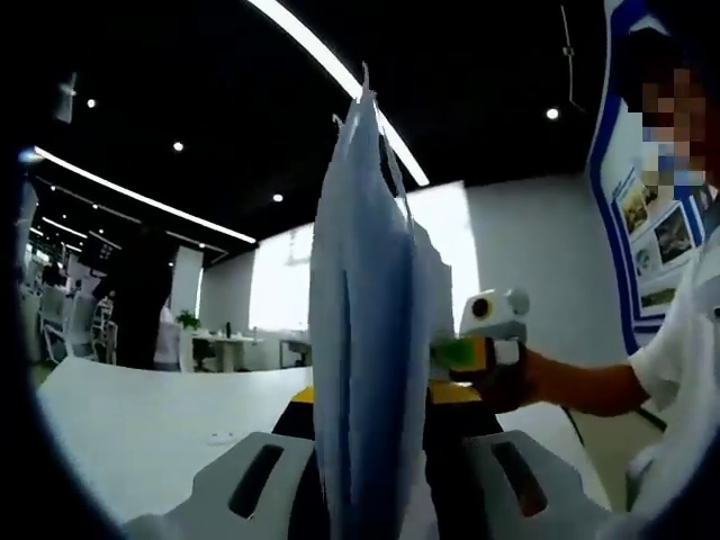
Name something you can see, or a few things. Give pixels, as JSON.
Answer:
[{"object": "white table", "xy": [135, 428]}]

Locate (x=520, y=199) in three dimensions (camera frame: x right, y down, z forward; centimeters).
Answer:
(158.4, -81.3, 229.5)

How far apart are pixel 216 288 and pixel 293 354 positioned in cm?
401.8

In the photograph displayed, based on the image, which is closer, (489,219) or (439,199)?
(489,219)

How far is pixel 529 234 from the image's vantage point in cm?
217.3

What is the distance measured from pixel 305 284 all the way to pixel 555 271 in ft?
11.117

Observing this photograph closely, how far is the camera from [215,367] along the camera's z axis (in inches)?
118.65

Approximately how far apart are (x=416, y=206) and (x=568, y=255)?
1.940 metres

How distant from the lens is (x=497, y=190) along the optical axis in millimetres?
2453

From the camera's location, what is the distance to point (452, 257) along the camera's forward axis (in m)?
2.563

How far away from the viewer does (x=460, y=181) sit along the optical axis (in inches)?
106.95

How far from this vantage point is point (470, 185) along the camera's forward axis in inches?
103.92

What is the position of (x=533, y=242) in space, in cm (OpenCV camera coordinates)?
(161.3, -30.0, 213.5)

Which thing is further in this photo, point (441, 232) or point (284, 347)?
point (284, 347)

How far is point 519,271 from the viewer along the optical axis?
216.0cm

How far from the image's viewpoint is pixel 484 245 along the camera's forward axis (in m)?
2.414

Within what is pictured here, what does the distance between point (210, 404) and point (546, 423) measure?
79.7 centimetres

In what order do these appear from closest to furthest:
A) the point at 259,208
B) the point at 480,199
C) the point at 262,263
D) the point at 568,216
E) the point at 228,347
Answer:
1. the point at 568,216
2. the point at 480,199
3. the point at 228,347
4. the point at 259,208
5. the point at 262,263
